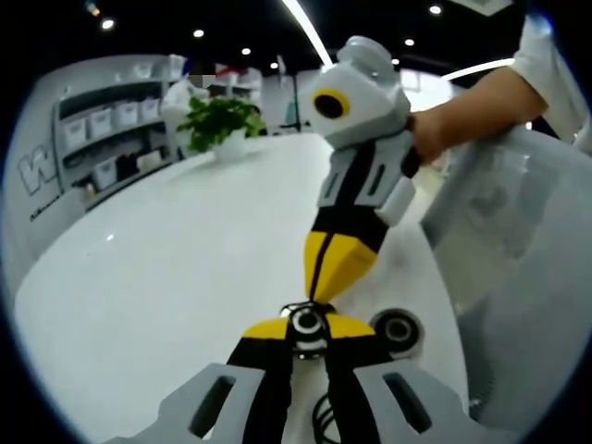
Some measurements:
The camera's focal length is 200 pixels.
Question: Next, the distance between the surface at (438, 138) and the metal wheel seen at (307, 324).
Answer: 19.7 cm

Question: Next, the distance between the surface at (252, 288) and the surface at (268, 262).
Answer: 3.9 cm

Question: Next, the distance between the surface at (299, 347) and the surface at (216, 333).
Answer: 7.2 cm

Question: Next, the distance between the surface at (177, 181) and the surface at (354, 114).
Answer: 66.7 cm

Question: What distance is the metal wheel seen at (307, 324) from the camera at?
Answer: 12.0 cm

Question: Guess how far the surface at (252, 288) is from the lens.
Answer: 17.6 cm

